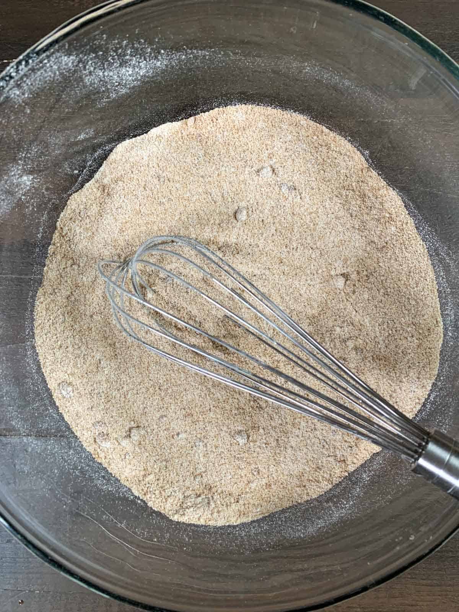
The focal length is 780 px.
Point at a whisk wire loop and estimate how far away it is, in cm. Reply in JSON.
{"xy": [269, 314], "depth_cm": 33.5}
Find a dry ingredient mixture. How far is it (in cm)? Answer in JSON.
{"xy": [286, 255], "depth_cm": 33.3}
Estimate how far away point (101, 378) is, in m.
0.330
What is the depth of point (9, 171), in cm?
32.6
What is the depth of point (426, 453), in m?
0.276
